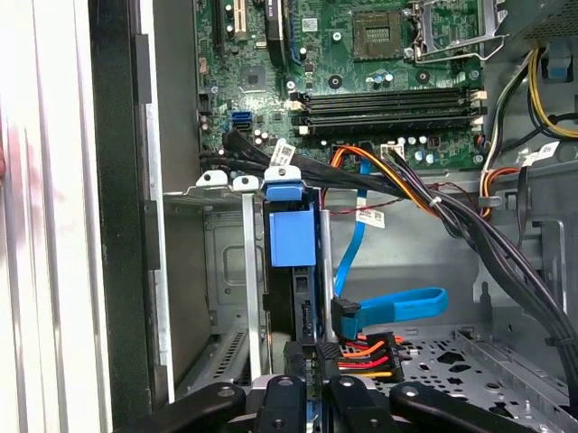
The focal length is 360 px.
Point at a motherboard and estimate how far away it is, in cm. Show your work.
Position in the image: (318, 74)
Endpoints: (199, 84), (480, 84)
Apparent span = 480 - 199 = 281 px
True span ≈ 24.5 cm
Depth = focal length · true span / apparent span = 360 · 24.5 / 281 = 31.4 cm
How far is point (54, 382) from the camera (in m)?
0.344
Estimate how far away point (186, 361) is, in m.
0.238
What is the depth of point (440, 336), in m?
0.324
